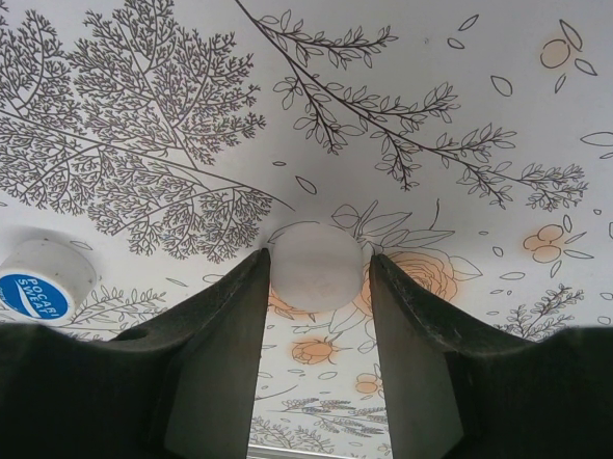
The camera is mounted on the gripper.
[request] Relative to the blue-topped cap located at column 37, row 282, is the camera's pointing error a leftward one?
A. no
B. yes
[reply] A. no
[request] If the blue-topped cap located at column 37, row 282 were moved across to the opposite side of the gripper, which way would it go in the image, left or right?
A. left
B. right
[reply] B. right
